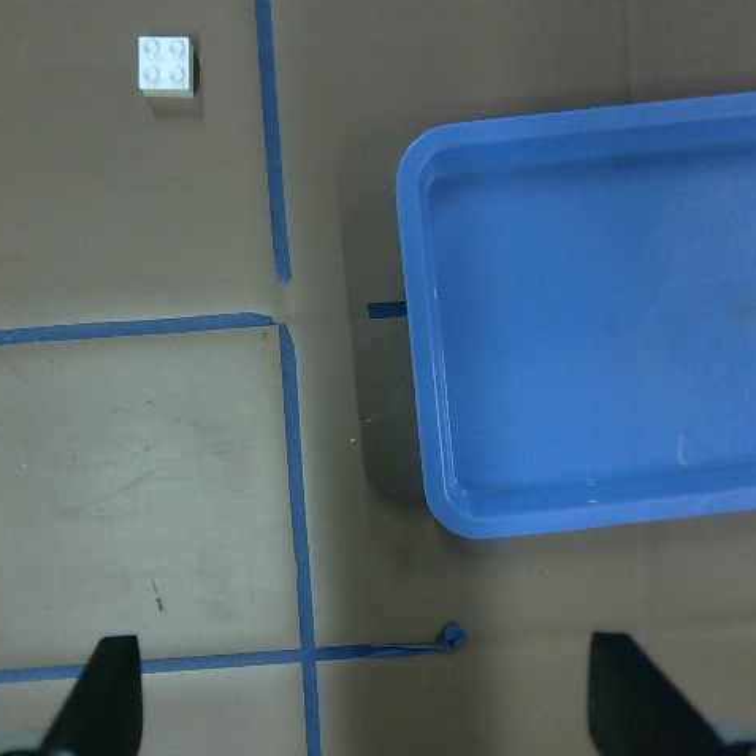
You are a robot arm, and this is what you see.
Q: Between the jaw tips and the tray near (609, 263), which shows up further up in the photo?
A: The tray near (609, 263) is further up in the photo.
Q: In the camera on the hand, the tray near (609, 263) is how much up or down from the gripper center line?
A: It's 9.9 centimeters up.
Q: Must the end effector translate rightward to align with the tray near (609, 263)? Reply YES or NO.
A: YES
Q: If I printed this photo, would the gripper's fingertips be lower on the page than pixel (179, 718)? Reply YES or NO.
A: NO.
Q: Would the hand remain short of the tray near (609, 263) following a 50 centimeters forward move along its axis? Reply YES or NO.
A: NO
